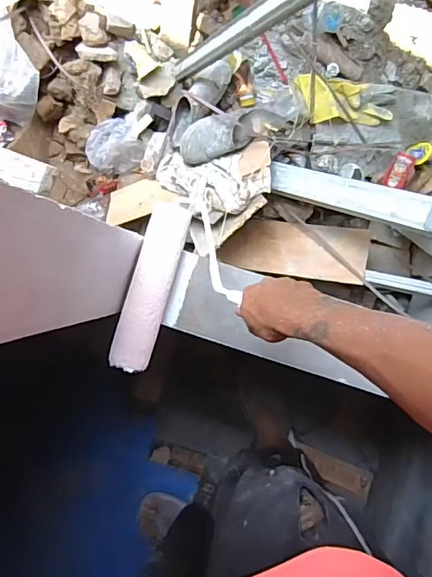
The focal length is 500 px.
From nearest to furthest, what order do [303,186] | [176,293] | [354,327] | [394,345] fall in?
[394,345]
[354,327]
[176,293]
[303,186]

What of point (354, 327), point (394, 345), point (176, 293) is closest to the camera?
point (394, 345)

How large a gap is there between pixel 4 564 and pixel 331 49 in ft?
5.14

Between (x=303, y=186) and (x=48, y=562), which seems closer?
(x=303, y=186)

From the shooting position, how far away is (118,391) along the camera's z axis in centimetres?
132.5

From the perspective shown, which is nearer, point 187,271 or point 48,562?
point 187,271

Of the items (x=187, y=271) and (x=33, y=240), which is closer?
(x=33, y=240)

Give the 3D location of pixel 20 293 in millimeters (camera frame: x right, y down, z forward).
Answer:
(-147, 1, 389)

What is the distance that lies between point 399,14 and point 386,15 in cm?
12.1

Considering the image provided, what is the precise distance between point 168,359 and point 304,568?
0.90 metres

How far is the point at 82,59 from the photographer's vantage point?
1.31 meters

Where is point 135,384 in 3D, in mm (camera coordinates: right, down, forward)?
(-201, 234, 1322)

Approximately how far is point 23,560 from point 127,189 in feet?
3.31

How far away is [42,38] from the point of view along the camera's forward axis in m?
1.31

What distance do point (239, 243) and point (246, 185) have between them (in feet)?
0.71

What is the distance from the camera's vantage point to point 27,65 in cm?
129.9

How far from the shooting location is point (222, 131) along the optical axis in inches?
50.24

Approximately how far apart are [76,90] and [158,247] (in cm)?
87.6

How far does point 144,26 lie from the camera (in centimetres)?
131.6

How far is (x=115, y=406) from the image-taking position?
4.359ft

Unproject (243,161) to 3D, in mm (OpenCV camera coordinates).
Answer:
(73, -338, 1271)

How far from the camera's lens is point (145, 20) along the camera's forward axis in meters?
1.31

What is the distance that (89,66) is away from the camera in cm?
132.7
